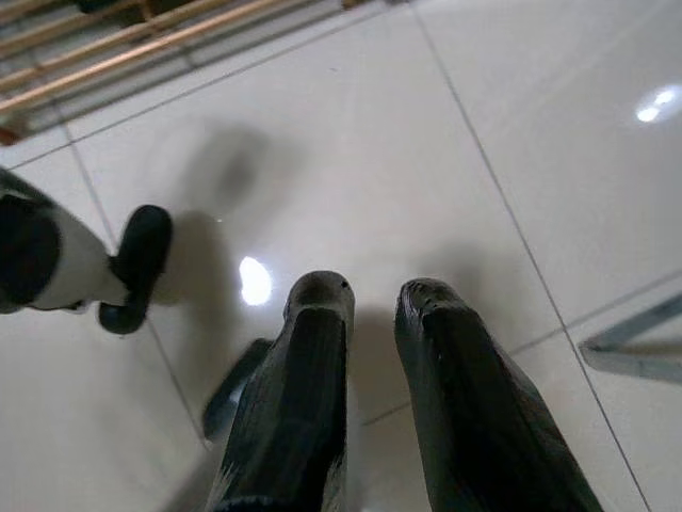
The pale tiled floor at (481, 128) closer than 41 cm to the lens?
No

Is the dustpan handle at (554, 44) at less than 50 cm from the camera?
The camera can't see the dustpan handle from here.

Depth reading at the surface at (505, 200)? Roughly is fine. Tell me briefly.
Somewhere near 67 cm.

